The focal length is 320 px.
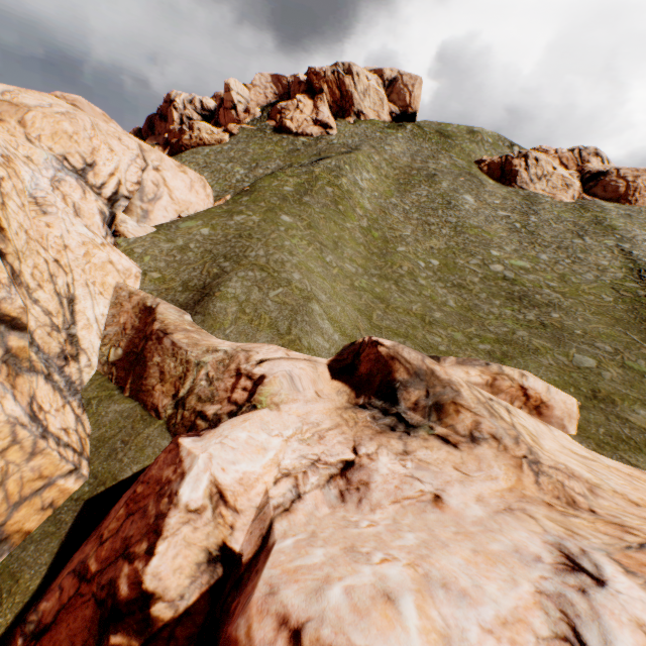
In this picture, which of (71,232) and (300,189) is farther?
(300,189)

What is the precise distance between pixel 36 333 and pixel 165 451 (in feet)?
23.3

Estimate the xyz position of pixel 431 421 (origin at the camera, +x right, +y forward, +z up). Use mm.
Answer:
(4202, 12508, -3811)

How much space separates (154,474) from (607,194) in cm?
6445

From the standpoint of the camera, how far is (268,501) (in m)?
8.59

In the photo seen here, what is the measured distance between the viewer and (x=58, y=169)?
19.2 m

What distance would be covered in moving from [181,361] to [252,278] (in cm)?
786

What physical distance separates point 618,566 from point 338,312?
16.2 metres

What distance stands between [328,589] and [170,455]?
21.1 feet

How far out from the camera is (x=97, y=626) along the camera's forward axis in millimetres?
6965

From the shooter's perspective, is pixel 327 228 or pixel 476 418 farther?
pixel 327 228

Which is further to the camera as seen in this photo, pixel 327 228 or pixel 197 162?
pixel 197 162

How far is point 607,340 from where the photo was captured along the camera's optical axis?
2114 cm

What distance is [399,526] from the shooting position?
7.77 meters

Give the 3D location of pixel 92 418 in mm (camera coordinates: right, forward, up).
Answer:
(-10036, 14055, -4151)

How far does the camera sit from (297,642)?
14.7 ft

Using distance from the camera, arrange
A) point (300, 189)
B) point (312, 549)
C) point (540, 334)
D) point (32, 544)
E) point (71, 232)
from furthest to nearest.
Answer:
point (300, 189) > point (540, 334) > point (71, 232) > point (32, 544) > point (312, 549)

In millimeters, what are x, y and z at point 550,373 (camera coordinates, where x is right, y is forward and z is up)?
(13224, 18766, -2961)

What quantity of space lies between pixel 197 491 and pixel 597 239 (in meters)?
44.2

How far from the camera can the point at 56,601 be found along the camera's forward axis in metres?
8.01

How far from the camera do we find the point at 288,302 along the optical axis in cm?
1956

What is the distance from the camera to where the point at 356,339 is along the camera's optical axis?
19.9 m

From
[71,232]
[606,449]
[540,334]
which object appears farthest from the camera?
[540,334]
